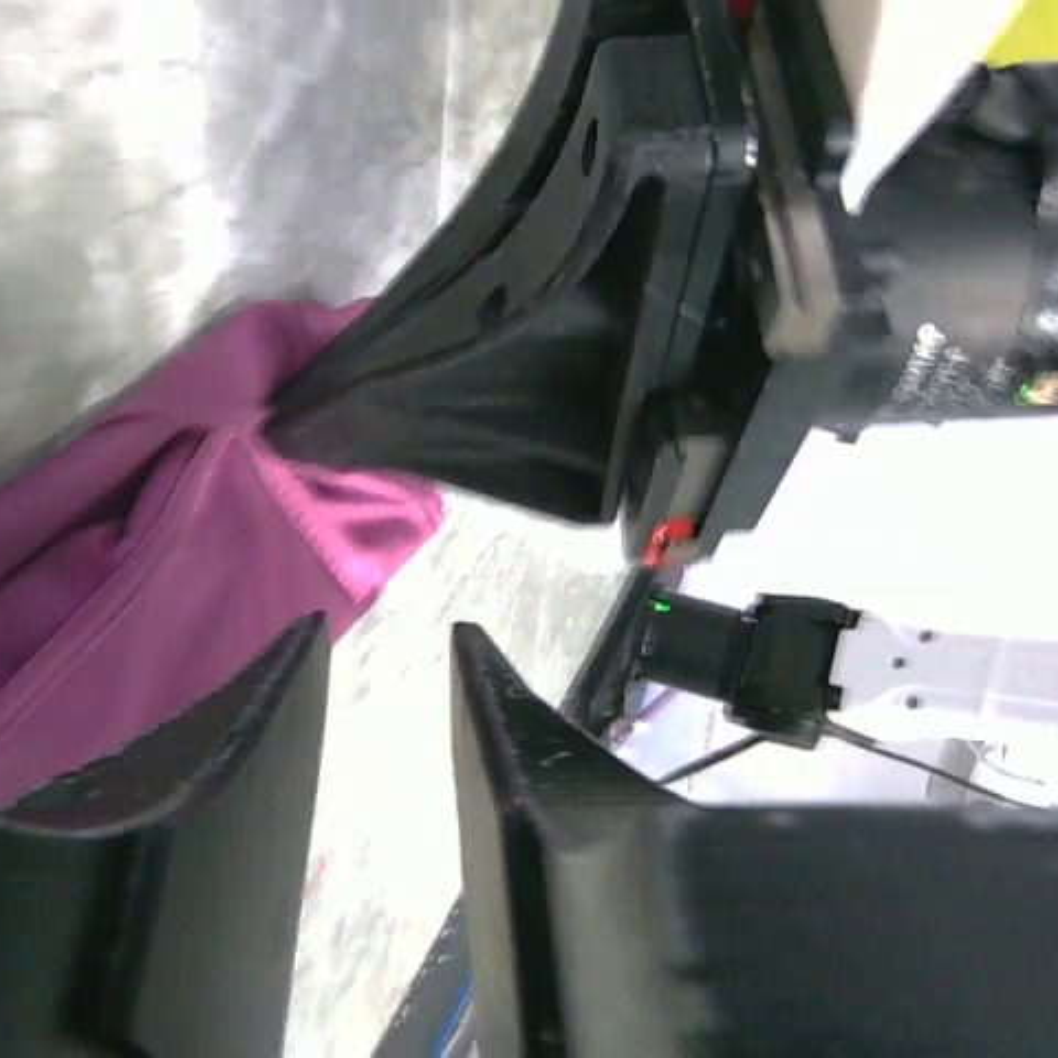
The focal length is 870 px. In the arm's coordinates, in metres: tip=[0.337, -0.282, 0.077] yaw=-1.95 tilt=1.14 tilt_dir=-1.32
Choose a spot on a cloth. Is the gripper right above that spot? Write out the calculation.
Cloth: pixel (14, 644)
Where the gripper would land: (167, 579)
Offset right in the picture ≈ -0.034 m
Offset up in the picture ≈ -0.001 m
Picture right, in the arm's axes = (cos(yaw), sin(yaw)) = (cos(-1.95), sin(-1.95)) = (-0.370, -0.929)
Picture up, in the arm's axes = (-sin(yaw), cos(yaw)) = (0.929, -0.370)
Move = offset right × picture right + offset up × picture up = -0.034 × (-0.370, -0.929) + (-0.001) × (0.929, -0.370) = (0.012, 0.032) m
Goal = tip + move = (0.337, -0.282) + (0.012, 0.032) = (0.349, -0.250) m
Length of the move = √(0.012² + 0.032²) = 0.034 m
Lined up (within 0.02 m)? 0.034 ≥ 0.02, so no
